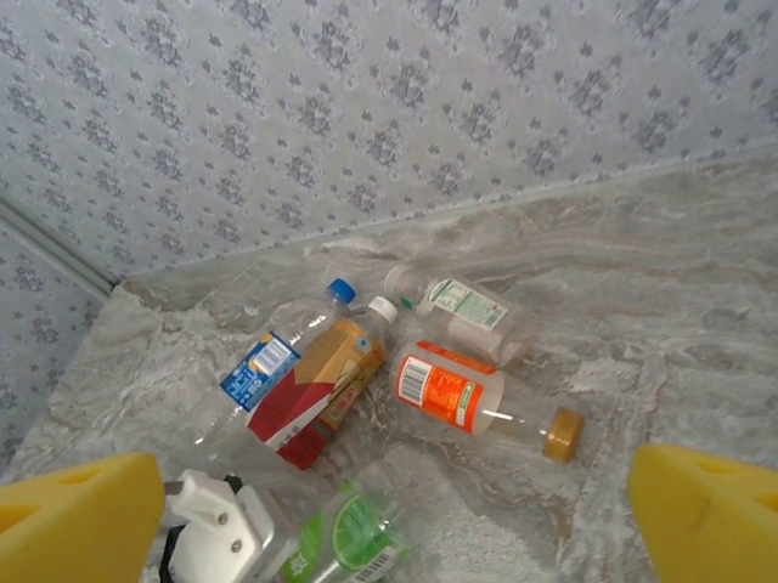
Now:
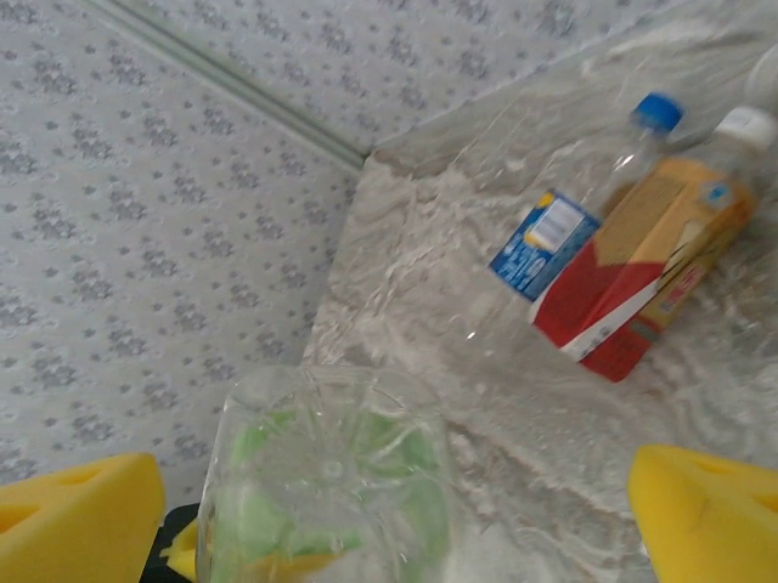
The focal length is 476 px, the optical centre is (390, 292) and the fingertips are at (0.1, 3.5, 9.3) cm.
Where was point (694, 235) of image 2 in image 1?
[351, 367]
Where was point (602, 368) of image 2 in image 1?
[293, 457]
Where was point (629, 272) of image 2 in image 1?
[312, 388]
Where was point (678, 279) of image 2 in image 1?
[342, 395]
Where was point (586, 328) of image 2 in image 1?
[283, 427]
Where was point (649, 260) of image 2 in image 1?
[325, 381]
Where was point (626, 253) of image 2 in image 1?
[312, 376]
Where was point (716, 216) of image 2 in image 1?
[363, 357]
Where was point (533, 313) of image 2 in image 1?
[248, 419]
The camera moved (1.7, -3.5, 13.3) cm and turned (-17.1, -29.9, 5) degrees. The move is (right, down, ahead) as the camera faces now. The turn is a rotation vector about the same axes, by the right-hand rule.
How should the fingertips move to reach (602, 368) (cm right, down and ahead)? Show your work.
In image 1: (293, 457)
Lens distortion: small
With the camera's turn undone = (293, 457) rotated by (17.1, 29.9, -5) degrees = (557, 306)
Disparity in y = 306 − 368 = -62 px
Pixels from centre = 306 − 292 = 14 px
Depth = (focal length × move down − pixels from centre × move ahead) ÷ disparity = (476 × (-3.5) − 14 × 13.3) ÷ (-62) = (-1666 − 186.2) ÷ (-62) = -1852.2 ÷ (-62) = 29.9 cm
Right of the camera = (x − centre x) × depth ÷ focal length = (602 − 390) × 29.9 ÷ 476 = 13.3 cm
Down from the camera = (y − centre y) × depth ÷ focal length = (368 − 292) × 29.9 ÷ 476 = 4.8 cm
From the fingertips = (right, down, depth) − fingertips = (13.3, 4.8, 29.9) − (0.1, 3.5, 9.3) = (13.2, 1.3, 20.6) cm
Between the fingers? no
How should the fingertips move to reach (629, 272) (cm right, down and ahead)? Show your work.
In image 1: (312, 388)
Lens distortion: small
With the camera's turn undone = (312, 388) rotated by (17.1, 29.9, -5) degrees = (573, 238)
Disparity in x = 573 − 629 = -56 px
Pixels from centre = 573 − 390 = 183 px
Depth = (focal length × move right − pixels from centre × move ahead) ÷ disparity = (476 × 1.7 − 183 × 13.3) ÷ (-56) = (809.2 − 2433.9) ÷ (-56) = -1624.7 ÷ (-56) = 29.0 cm
Right of the camera = (x − centre x) × depth ÷ focal length = (629 − 390) × 29.0 ÷ 476 = 14.6 cm
Down from the camera = (y − centre y) × depth ÷ focal length = (272 − 292) × 29.0 ÷ 476 = -1.2 cm
From the fingertips = (right, down, depth) − fingertips = (14.6, -1.2, 29.0) − (0.1, 3.5, 9.3) = (14.5, -4.7, 19.7) cm
Between the fingers? no
